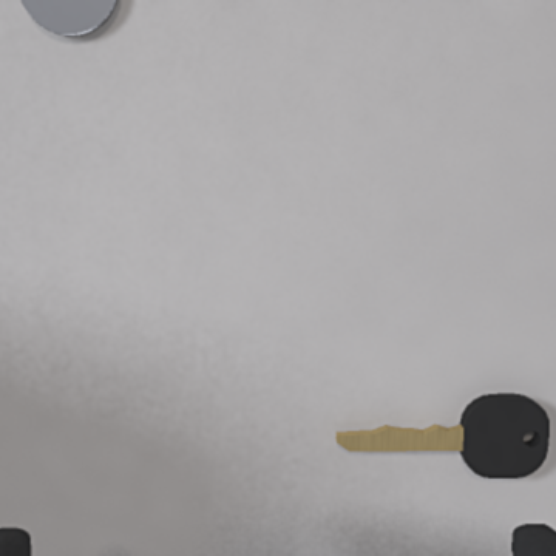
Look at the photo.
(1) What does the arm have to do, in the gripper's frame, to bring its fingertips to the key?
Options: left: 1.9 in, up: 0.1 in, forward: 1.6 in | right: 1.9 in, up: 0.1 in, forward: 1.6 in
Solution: right: 1.9 in, up: 0.1 in, forward: 1.6 in
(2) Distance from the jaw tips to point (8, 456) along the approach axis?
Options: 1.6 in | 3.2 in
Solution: 1.6 in
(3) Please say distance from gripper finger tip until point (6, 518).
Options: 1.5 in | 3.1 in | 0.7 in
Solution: 3.1 in
